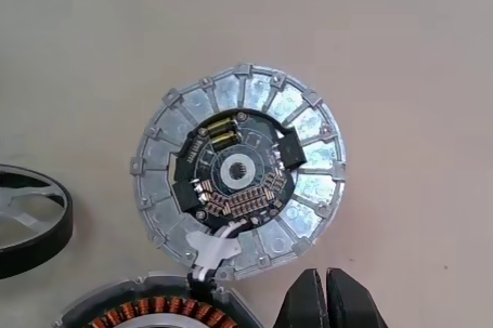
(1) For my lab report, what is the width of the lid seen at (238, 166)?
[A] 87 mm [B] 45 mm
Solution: A
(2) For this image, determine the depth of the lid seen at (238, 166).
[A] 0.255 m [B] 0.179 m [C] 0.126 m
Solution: B
